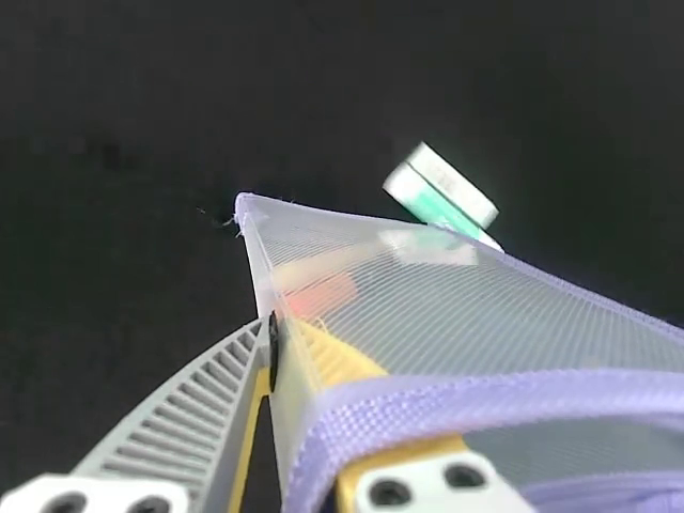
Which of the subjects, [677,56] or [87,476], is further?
[677,56]

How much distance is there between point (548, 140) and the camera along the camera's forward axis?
1.022ft

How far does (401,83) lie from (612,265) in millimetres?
183

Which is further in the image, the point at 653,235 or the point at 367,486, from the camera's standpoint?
the point at 653,235

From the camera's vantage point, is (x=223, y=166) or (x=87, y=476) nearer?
(x=87, y=476)

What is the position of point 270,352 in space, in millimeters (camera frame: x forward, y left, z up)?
(125, 15, -26)

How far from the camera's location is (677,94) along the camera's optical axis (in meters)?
0.325

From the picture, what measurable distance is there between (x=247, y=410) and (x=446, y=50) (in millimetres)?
265

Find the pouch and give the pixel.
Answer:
(450,310)

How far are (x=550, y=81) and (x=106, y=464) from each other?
32.3 cm

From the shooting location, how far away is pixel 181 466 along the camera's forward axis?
82 mm

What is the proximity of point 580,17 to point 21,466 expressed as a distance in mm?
426

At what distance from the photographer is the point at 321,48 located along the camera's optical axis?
28.7 centimetres

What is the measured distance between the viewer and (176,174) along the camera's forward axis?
0.900 ft

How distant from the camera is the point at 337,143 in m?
0.289

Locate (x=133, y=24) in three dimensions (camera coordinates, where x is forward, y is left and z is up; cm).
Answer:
(27.1, 10.9, 12.5)

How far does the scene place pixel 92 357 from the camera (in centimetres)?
26.7

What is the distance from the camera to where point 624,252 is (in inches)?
12.68
